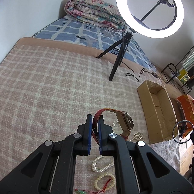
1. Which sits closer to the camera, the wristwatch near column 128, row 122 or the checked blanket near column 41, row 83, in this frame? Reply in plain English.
The nearer one is the wristwatch.
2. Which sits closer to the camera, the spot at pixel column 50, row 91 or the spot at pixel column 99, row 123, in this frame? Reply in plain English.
The nearer one is the spot at pixel column 99, row 123.
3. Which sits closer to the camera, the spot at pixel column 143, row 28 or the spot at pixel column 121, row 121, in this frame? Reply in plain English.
The nearer one is the spot at pixel column 121, row 121.
